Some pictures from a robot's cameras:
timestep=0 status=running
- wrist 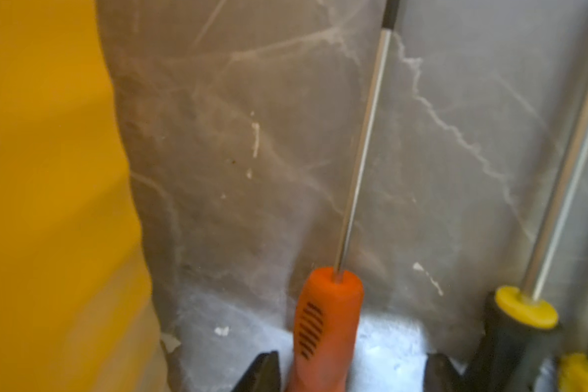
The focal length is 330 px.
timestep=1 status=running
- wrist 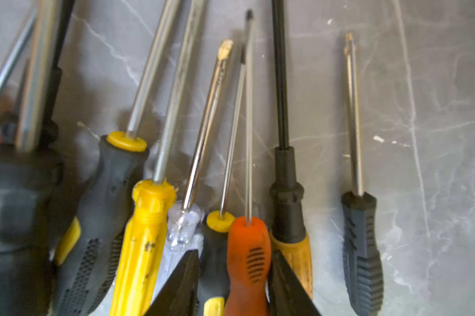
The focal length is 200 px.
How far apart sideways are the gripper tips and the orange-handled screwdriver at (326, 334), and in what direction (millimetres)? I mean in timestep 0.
4 mm left
